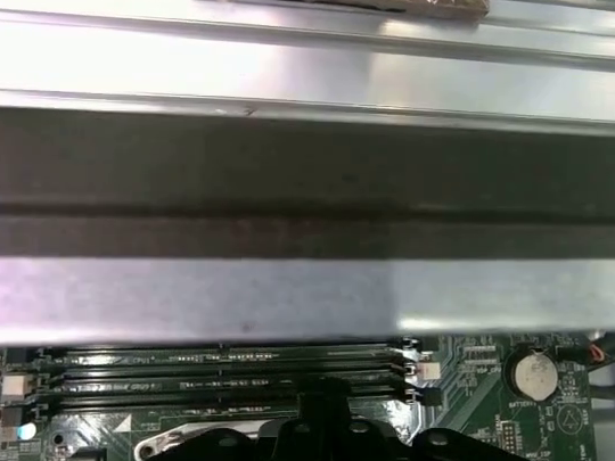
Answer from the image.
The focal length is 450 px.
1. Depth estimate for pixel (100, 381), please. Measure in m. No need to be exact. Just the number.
0.17
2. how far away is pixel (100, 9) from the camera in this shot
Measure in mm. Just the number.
215
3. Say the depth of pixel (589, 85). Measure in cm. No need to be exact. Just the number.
26
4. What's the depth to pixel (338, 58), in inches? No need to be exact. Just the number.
9
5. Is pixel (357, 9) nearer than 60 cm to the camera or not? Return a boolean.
True
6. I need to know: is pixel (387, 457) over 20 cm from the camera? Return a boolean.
False
